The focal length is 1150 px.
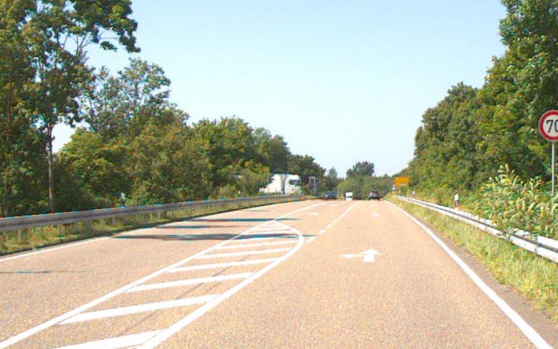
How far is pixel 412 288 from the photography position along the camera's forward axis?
17.7 metres

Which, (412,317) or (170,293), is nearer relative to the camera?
(412,317)

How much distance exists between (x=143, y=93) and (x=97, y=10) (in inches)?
989

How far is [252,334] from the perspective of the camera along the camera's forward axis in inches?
481

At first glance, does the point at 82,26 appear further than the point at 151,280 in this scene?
Yes

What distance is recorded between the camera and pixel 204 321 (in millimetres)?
13510

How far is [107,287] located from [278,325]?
18.5 ft

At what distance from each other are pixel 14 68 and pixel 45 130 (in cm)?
269

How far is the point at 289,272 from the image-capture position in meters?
21.2

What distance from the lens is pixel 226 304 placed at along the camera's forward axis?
15.6 metres

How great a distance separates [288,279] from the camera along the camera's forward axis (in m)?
19.5

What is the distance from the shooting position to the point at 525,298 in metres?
15.9

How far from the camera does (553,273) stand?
15035mm

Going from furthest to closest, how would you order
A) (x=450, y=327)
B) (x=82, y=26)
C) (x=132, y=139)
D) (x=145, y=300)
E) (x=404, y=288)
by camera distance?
(x=132, y=139) → (x=82, y=26) → (x=404, y=288) → (x=145, y=300) → (x=450, y=327)

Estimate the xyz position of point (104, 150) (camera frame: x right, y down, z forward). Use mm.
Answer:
(-9147, -1216, 62186)

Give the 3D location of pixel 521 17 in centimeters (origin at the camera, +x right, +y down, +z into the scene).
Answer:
(890, -550, 4183)

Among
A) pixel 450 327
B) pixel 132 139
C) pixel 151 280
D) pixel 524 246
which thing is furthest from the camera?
pixel 132 139

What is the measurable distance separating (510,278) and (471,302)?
10.4 feet

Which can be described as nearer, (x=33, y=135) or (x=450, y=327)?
(x=450, y=327)

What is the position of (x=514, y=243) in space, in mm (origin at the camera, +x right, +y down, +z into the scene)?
(4759, 1314, 22928)

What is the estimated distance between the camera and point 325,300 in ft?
52.0

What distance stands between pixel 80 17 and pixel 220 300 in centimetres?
3877

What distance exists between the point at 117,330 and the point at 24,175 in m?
32.4
